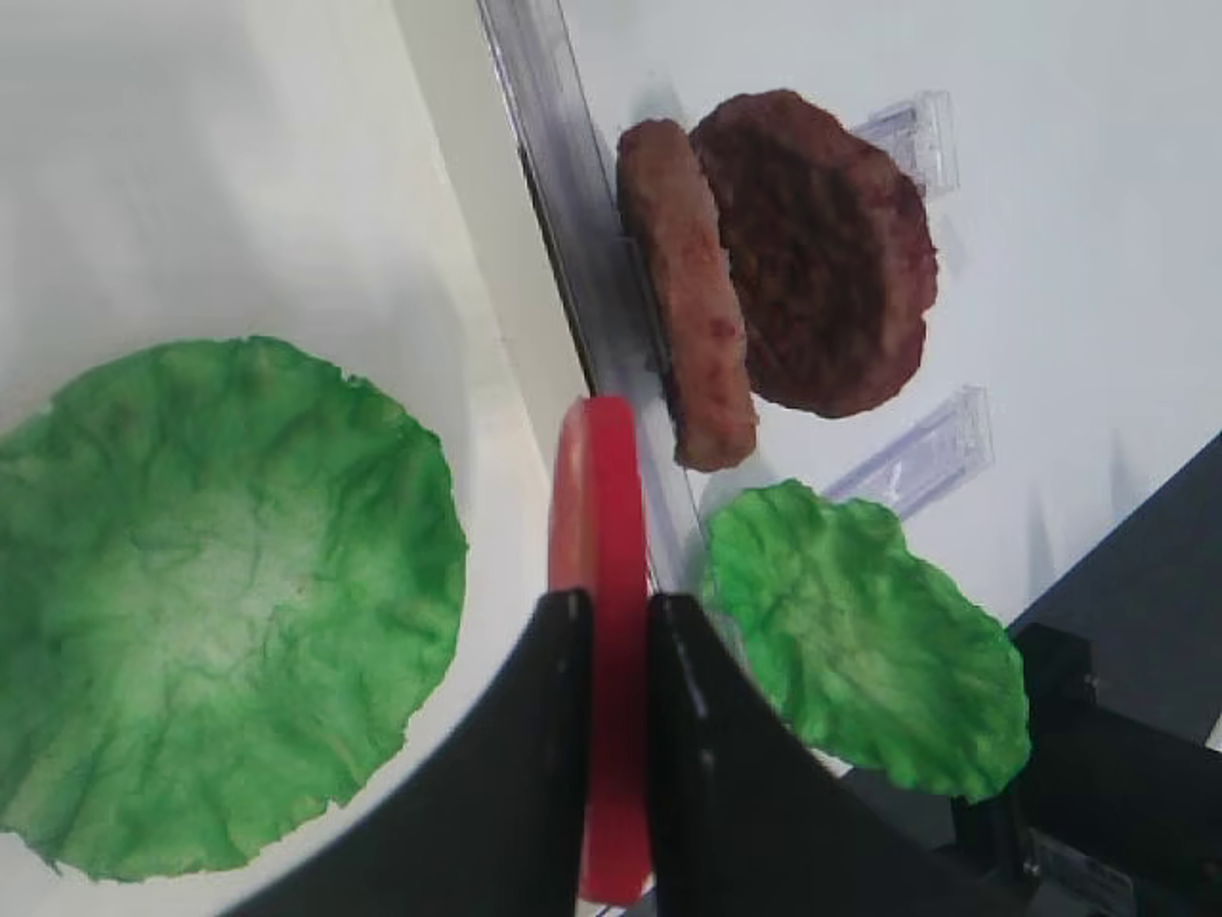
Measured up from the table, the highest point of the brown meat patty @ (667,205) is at 8.3 cm.
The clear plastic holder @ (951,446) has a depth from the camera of 39.8 cm.
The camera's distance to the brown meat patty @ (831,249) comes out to 23.0 cm.
